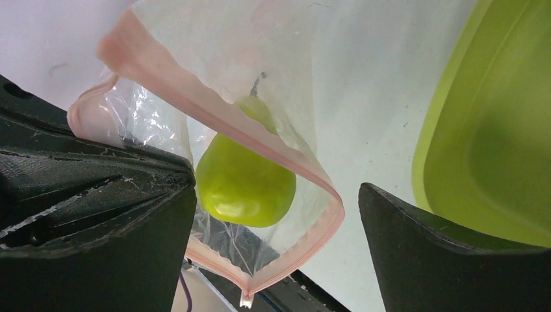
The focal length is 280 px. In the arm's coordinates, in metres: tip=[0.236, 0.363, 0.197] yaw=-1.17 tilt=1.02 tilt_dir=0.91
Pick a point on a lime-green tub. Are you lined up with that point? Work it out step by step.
Lime-green tub: at (483, 157)
Going straight down, the gripper lands at: (384, 168)
Offset right in the picture ≈ 0.082 m
Offset up in the picture ≈ 0.014 m
Picture right, in the arm's axes = (cos(yaw), sin(yaw)) = (cos(-1.17), sin(-1.17)) = (0.390, -0.921)
Picture up, in the arm's axes = (-sin(yaw), cos(yaw)) = (0.921, 0.390)
Move = offset right × picture right + offset up × picture up = 0.082 × (0.390, -0.921) + 0.014 × (0.921, 0.390) = (0.045, -0.070) m
Goal = tip + move = (0.236, 0.363) + (0.045, -0.070) = (0.281, 0.293) m
Distance to move = √(0.045² + (-0.070)²) = 0.083 m
Lined up (within 0.02 m)? 0.083 ≥ 0.02, so no
